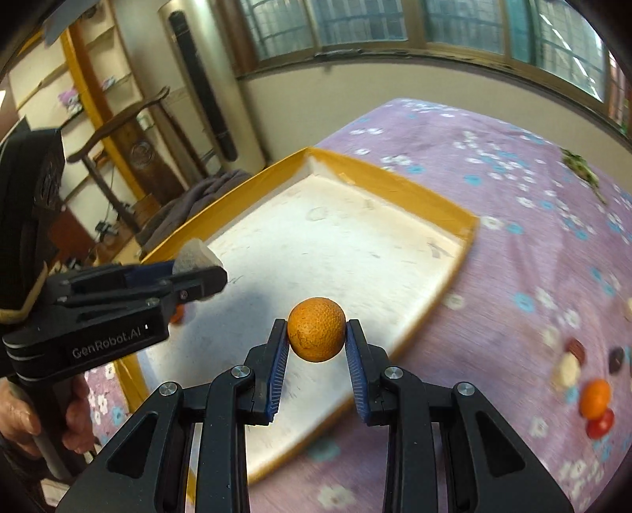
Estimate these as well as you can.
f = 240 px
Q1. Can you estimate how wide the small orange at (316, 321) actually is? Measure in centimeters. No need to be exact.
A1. 3 cm.

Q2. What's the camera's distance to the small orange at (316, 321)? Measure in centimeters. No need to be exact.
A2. 11 cm.

